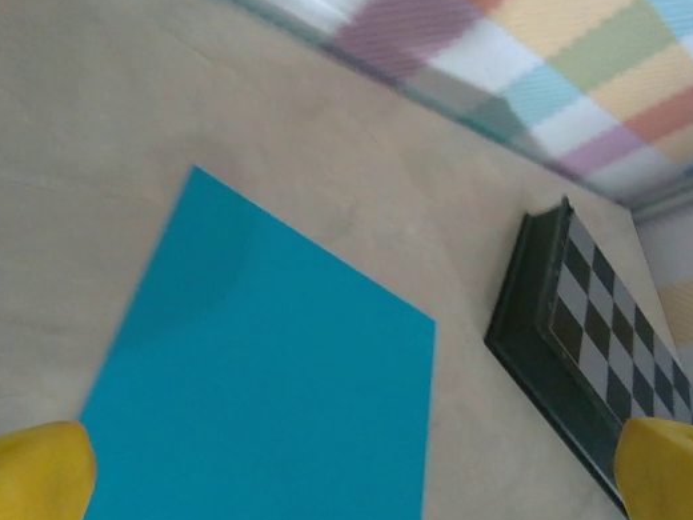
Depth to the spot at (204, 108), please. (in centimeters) approx. 28.2cm
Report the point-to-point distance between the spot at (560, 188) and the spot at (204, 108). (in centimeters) approx. 45.7cm
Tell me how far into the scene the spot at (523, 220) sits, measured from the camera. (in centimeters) approx. 49.9cm
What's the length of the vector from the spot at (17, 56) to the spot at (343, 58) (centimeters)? approx. 24.5cm
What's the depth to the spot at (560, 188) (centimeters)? approx. 60.3cm
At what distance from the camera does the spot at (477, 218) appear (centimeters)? approx. 44.5cm
